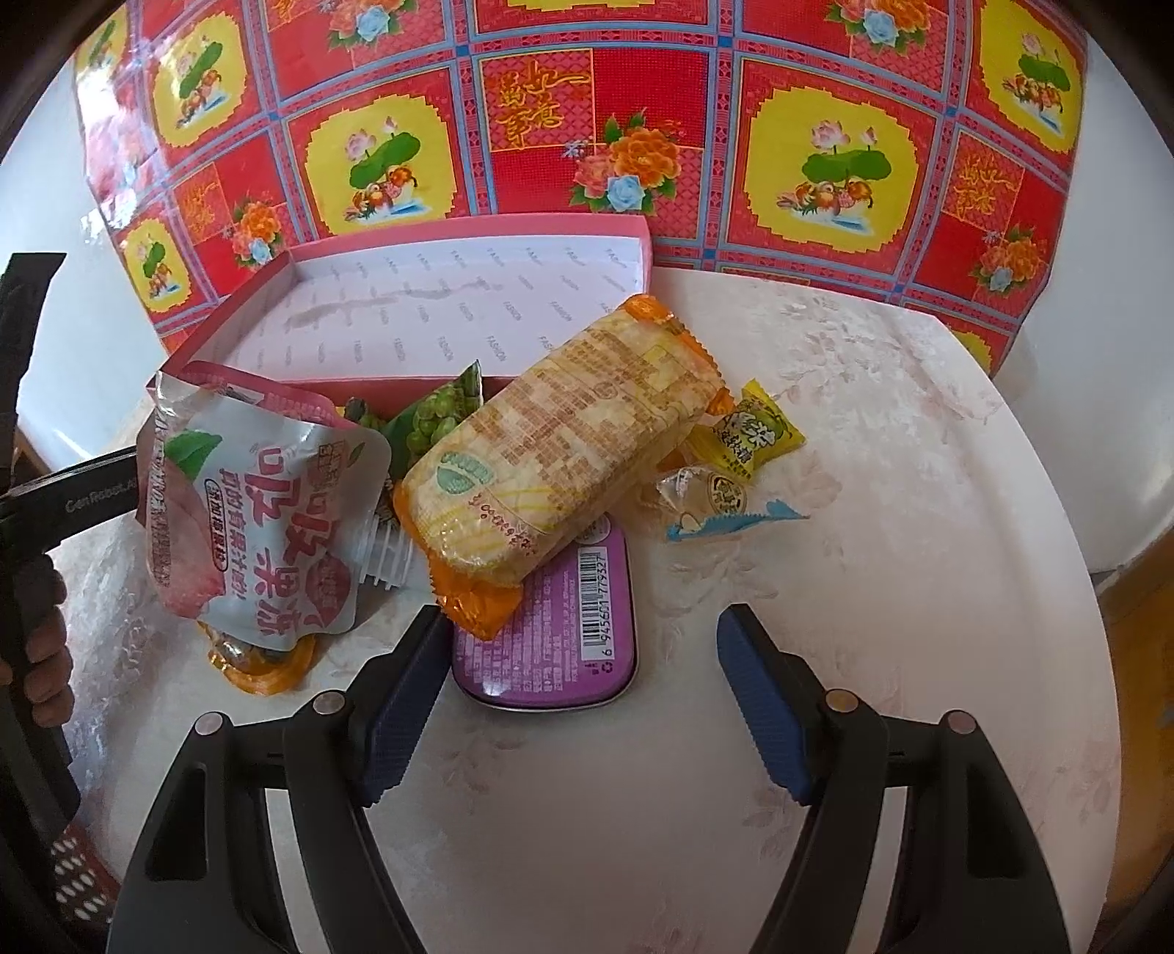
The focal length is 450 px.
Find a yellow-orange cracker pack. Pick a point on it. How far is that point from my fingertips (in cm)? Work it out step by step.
Where the fingertips would meet: pixel (592, 616), depth: about 12.9 cm
Yellow-orange cracker pack: pixel (558, 456), depth: about 10.5 cm
Forward = object depth - fingertip depth = 10.5 - 12.9 = -2.4 cm
Right of the fingertips: about -0.8 cm
Down from the fingertips: about -4.5 cm
Distance = sqrt(forward^2 + right^2 + down^2) = sqrt((-2.4)^2 + (-0.8)^2 + (-4.5)^2) = 5.2 cm
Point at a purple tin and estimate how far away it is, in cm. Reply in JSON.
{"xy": [558, 639], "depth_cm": 10.4}
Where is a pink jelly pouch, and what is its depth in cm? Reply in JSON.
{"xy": [250, 514], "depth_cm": 8.7}
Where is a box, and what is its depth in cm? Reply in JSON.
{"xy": [470, 224], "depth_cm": 25.6}
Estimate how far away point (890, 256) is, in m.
0.227
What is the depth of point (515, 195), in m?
0.241
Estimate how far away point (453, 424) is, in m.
0.129
